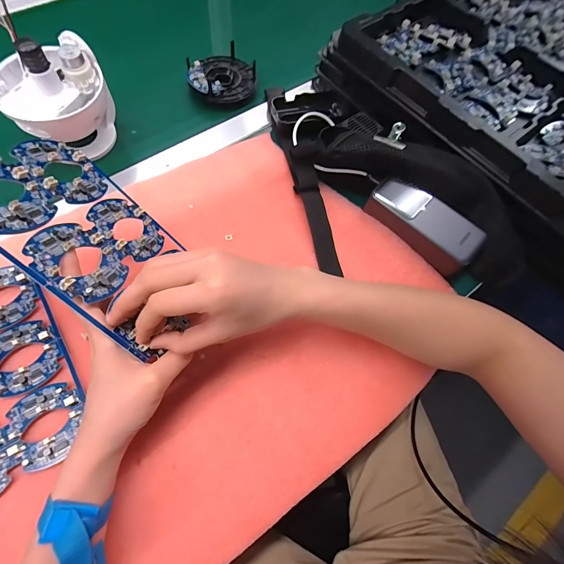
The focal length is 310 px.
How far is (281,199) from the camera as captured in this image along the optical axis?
0.397 m

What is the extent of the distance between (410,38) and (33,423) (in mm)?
640

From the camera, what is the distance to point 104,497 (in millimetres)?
202

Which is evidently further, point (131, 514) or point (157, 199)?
point (157, 199)

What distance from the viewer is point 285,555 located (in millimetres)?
417

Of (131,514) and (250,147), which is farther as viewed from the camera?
(250,147)

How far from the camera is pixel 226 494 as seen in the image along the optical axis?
25.3cm

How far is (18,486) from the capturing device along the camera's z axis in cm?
23.2

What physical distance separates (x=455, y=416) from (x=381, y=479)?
6.28 inches

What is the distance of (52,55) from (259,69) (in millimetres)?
995

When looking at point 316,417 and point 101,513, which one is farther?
point 316,417

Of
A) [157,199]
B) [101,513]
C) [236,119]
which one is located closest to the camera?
[101,513]

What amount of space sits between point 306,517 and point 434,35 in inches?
29.00

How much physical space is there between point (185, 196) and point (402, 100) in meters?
0.292

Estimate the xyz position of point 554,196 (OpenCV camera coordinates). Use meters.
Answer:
(0.275, -0.085, 0.338)

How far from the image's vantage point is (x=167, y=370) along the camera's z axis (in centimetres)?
22.3

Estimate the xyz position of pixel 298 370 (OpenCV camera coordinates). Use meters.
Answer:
(0.015, 0.090, 0.305)

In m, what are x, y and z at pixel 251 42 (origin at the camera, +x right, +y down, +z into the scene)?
(-0.111, -0.814, 1.103)

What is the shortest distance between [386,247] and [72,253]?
12.65 inches

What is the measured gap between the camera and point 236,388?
0.954ft

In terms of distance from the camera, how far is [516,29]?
1.632 feet

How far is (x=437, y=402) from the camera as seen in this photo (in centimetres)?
52.4

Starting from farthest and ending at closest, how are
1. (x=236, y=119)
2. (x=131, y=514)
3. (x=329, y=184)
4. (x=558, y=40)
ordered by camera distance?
(x=236, y=119), (x=558, y=40), (x=329, y=184), (x=131, y=514)
